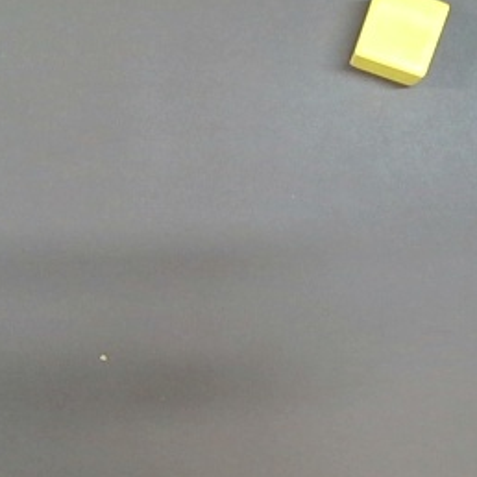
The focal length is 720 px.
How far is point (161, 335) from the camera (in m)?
0.550
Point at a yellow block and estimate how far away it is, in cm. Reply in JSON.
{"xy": [403, 24], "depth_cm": 45.7}
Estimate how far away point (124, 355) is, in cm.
55.4
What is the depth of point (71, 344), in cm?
55.4
